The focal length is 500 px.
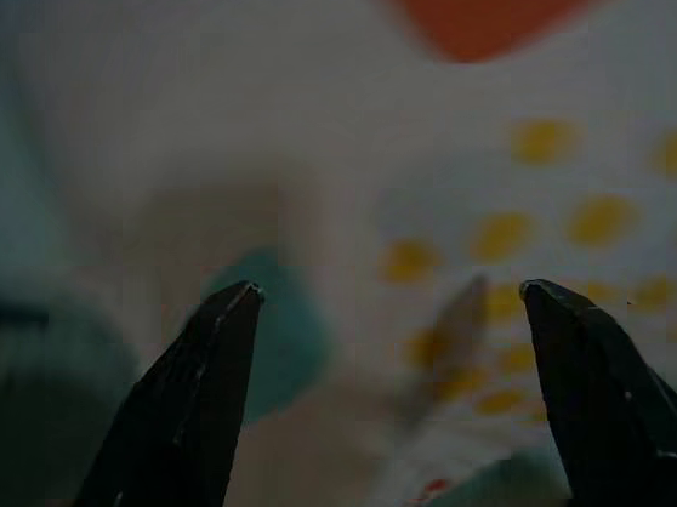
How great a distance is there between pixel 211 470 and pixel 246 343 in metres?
0.030

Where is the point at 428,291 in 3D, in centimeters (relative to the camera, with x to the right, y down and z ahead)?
(2.8, 1.2, 15.4)

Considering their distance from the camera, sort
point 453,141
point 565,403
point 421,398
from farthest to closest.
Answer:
point 421,398 > point 453,141 > point 565,403

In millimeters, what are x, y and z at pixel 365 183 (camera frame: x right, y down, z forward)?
(8, -21, 150)

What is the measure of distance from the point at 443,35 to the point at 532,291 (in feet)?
0.244

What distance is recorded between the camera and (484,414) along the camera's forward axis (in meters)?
0.174

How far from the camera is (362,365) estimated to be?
0.171 m

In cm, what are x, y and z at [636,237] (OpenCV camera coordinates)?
(8.5, -0.5, 13.8)

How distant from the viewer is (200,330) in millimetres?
87

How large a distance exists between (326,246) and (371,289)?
20 mm

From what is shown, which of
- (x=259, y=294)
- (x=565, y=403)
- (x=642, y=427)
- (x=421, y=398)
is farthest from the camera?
(x=421, y=398)

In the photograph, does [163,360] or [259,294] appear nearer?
[163,360]

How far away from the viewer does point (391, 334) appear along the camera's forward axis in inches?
6.41

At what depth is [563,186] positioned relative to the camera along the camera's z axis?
0.134 meters

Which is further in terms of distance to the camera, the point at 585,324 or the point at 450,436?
the point at 450,436

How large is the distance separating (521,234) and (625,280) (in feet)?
0.116

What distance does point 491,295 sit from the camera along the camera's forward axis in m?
0.151

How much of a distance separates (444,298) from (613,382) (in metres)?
0.080

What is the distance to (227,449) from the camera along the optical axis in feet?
0.294

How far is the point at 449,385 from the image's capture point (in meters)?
0.168

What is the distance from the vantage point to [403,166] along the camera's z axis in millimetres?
144

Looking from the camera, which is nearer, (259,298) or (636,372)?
(636,372)

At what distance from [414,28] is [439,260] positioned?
0.219 ft
